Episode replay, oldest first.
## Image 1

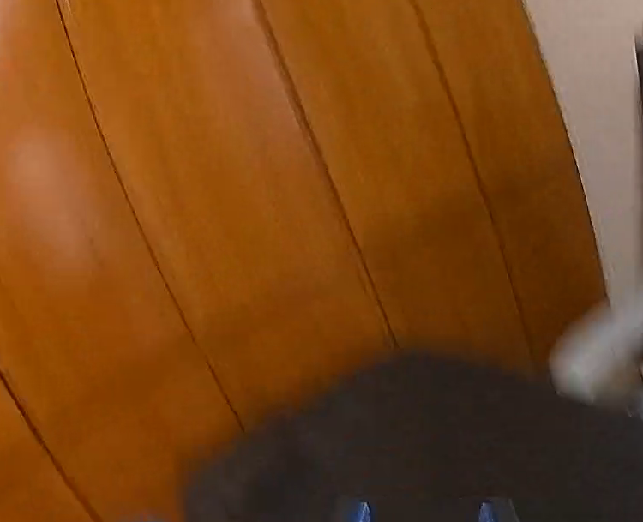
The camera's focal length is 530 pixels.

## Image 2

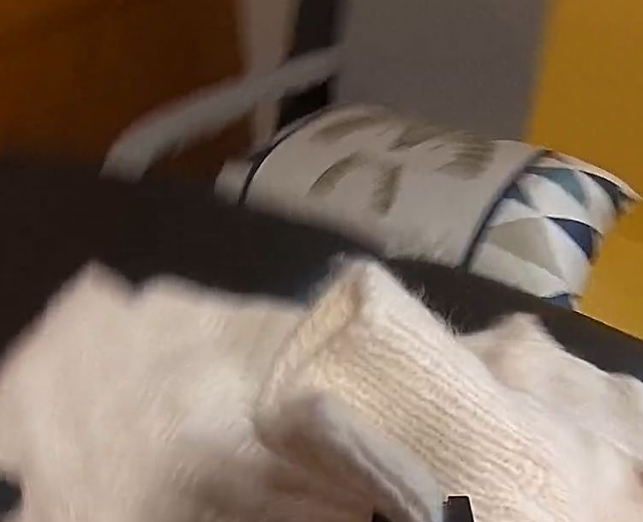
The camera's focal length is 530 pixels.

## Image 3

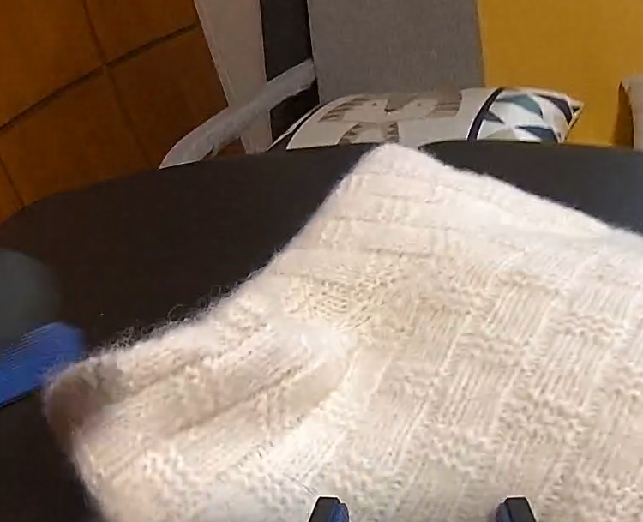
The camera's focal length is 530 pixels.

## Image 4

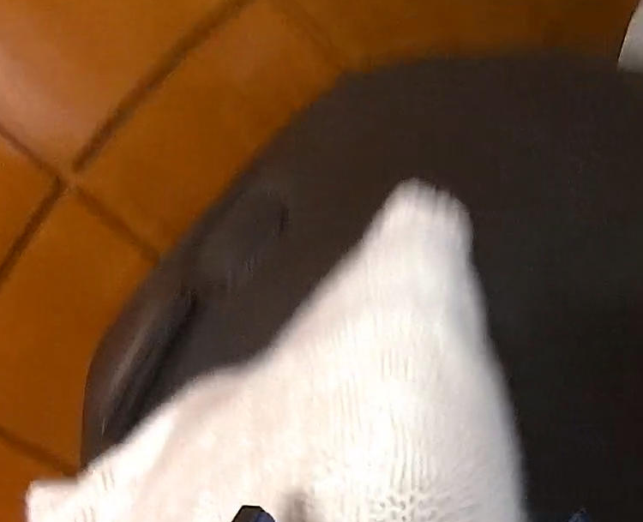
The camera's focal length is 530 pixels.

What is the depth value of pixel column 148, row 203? The camera is 62.2cm from pixel column 148, row 203.
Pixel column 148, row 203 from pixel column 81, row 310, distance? I get 15.3cm.
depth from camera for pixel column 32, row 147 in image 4 Somewhere near 54.2cm.
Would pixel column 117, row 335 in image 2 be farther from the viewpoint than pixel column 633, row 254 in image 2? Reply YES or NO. NO.
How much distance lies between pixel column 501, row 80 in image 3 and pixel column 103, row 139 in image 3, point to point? Somewhere around 92.9cm.
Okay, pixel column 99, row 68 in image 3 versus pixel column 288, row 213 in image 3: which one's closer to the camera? Pixel column 288, row 213 in image 3 sits closer.
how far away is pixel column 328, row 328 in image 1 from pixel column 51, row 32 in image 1 Somewhere around 82.1cm.
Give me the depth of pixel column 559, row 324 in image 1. 136.2cm or so.
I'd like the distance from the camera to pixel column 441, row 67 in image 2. Depth: 77.1cm.
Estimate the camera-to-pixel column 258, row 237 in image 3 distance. I'd estimate 43.3cm.
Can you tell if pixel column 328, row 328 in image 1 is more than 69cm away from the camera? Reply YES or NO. YES.
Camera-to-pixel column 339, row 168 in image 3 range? Maybe 50.1cm.
